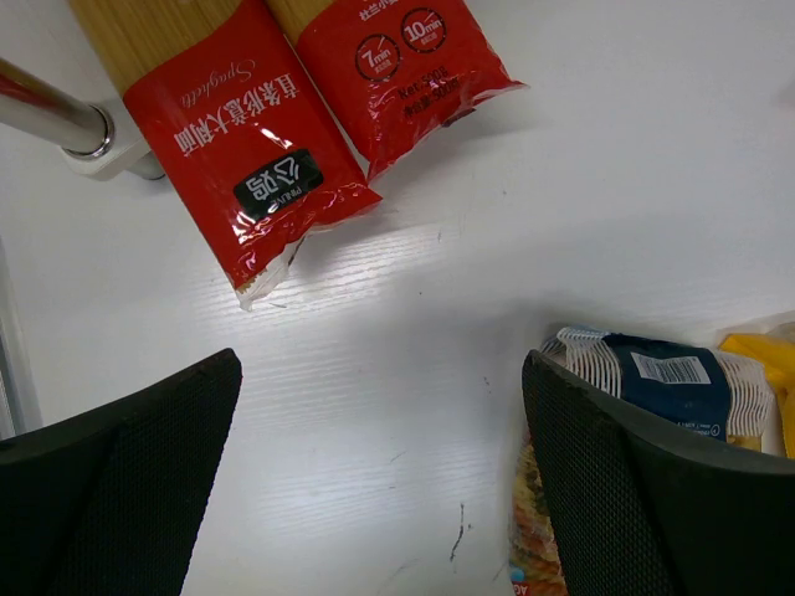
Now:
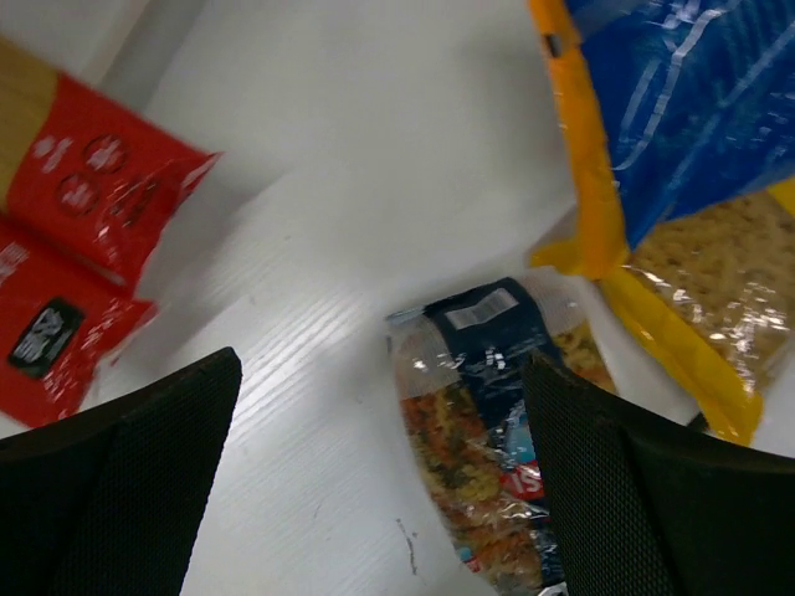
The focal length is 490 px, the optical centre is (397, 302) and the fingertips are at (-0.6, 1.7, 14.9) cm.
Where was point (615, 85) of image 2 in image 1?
out of view
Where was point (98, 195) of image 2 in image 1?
[396, 69]
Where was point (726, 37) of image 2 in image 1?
out of view
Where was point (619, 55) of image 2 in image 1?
out of view
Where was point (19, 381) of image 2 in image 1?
[234, 214]
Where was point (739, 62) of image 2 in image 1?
out of view
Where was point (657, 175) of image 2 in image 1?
out of view
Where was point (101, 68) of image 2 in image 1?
out of view
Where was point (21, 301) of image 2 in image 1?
[271, 136]
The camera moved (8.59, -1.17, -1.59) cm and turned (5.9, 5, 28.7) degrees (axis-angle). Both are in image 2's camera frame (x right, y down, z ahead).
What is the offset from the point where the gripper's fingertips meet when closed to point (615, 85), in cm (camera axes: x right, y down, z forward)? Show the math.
Same point in image 1: out of view, so can't triangulate
Depth ≈ 20.6 cm
Right of the camera ≈ 9.3 cm
Down from the camera ≈ -9.3 cm
From the fingertips = (right, down, depth) − fingertips = (9.3, -9.3, 20.6) − (-0.6, 1.7, 14.9) = (9.9, -11.0, 5.7) cm
Between the fingers? no
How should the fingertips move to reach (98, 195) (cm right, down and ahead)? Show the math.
Same point in image 1: (396, 69)
Lens distortion: small
Without the rotation = (396, 69) rotated by (-5.9, -5, -28.7) degrees = (259, 162)
Parallax in x = 259 − 98 = 161 px
Pixels from centre = 259 − 397 = -138 px
Depth = (focal length × move right − pixels from centre × move ahead) / parallax = (490 × 8.59 − (-138) × (-1.59)) / 161 = (4209.1 − 219.42) / 161 = 3989.68 / 161 = 24.8 cm
Right of the camera ≈ -15.3 cm
Down from the camera ≈ -5.5 cm
From the fingertips = (right, down, depth) − fingertips = (-15.3, -5.5, 24.8) − (-0.6, 1.7, 14.9) = (-14.7, -7.2, 9.9) cm
Between the fingers? no
